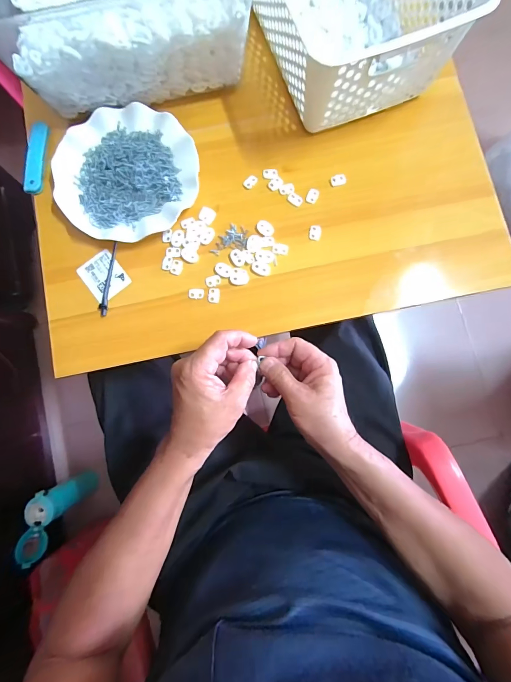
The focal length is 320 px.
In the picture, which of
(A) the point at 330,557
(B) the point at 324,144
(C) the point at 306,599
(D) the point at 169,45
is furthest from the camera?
(B) the point at 324,144

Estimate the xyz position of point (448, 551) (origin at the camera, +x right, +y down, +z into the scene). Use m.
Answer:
(0.183, 0.199, 0.307)

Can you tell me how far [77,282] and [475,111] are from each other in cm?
140.6

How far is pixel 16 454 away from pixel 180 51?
826mm

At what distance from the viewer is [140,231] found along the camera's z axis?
39.8 cm

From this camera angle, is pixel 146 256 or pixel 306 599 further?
pixel 146 256

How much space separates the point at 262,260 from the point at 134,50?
27.1cm

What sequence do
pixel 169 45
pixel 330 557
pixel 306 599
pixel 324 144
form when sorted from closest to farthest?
pixel 306 599
pixel 330 557
pixel 169 45
pixel 324 144

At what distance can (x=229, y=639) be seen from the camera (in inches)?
9.74

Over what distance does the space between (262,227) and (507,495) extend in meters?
0.936

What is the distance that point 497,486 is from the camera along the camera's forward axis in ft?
2.789

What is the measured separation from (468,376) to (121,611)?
0.951 metres

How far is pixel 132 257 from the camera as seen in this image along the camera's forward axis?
41.1cm

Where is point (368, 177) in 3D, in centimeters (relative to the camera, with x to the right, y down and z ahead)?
(14.8, -21.5, 42.1)

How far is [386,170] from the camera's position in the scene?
419mm

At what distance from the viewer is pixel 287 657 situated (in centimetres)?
23.0

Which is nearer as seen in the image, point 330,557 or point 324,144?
point 330,557

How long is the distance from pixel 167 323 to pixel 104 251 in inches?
5.16

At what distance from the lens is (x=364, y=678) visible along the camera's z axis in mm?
215

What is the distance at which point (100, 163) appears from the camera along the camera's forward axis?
0.406 metres

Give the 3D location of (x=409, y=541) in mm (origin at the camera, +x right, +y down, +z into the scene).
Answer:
(153, 199, 322)

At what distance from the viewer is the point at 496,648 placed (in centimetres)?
27.6

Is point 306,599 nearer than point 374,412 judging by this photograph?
Yes
